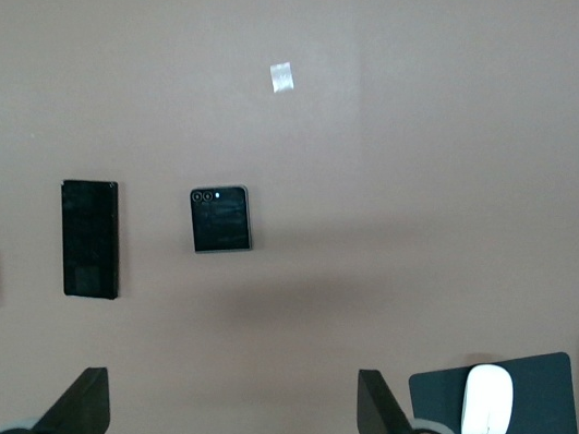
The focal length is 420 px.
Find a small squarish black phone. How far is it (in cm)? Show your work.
Location: (219, 208)
Opposite edges: (217, 187), (223, 250)
Size in pixels = sqrt((223 - 217)^2 + (250 - 187)^2) = 63 px
Real size ≈ 8.1 cm
Depth = focal length * real size / size in pixels = 420 * 8.1 / 63 = 54.0 cm
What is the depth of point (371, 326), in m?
0.55
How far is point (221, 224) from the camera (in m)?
0.54
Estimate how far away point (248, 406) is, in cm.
58.8
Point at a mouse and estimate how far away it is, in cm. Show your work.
Location: (489, 397)
Opposite edges: (464, 401), (512, 407)
Size in pixels = sqrt((512 - 464)^2 + (407 - 401)^2) = 48 px
Real size ≈ 6.1 cm
Depth = focal length * real size / size in pixels = 420 * 6.1 / 48 = 53.4 cm
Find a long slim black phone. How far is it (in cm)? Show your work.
Location: (88, 203)
Opposite edges: (89, 181), (91, 296)
Size in pixels = sqrt((91 - 89)^2 + (296 - 181)^2) = 115 px
Real size ≈ 15.5 cm
Depth = focal length * real size / size in pixels = 420 * 15.5 / 115 = 56.6 cm
